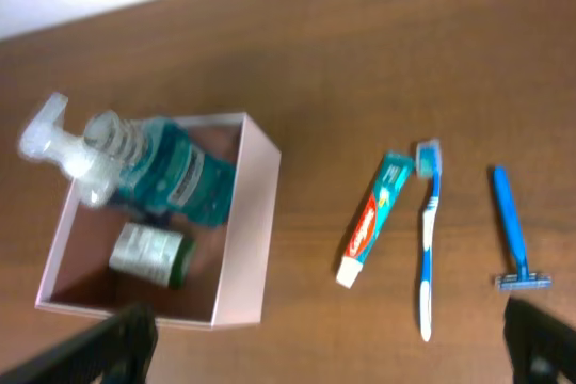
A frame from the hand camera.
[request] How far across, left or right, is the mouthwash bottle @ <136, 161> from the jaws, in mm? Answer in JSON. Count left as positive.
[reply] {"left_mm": 150}
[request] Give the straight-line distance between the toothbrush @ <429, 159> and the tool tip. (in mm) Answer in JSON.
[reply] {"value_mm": 287}
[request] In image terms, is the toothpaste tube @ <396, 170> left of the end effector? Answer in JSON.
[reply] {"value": false}
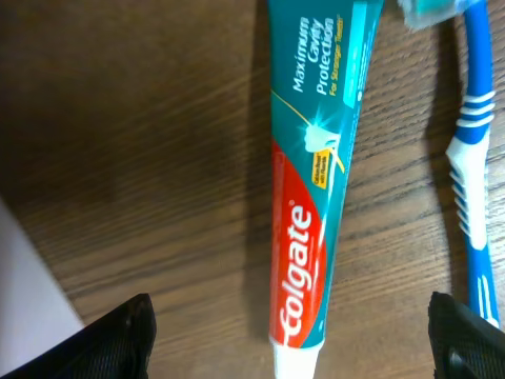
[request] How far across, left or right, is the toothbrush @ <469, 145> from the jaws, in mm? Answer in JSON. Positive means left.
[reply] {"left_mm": -57}
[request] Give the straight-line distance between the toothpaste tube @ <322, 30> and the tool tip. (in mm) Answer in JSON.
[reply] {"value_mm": 81}
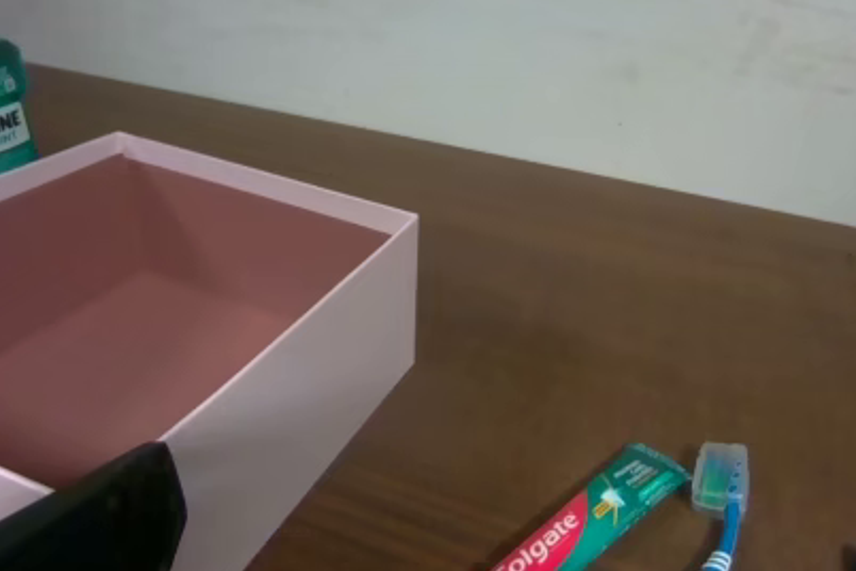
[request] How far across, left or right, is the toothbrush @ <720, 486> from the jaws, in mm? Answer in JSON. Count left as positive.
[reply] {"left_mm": -92}
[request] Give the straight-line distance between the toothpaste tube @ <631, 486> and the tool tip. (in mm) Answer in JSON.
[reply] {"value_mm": 226}
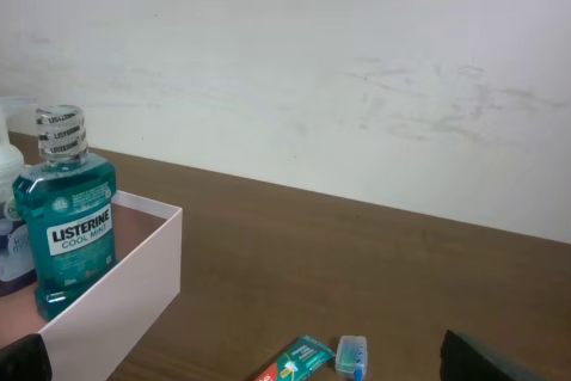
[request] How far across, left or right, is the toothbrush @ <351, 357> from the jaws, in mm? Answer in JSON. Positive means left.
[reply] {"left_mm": -92}
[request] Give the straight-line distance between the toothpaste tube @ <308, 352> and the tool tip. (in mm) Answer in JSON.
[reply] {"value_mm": 237}
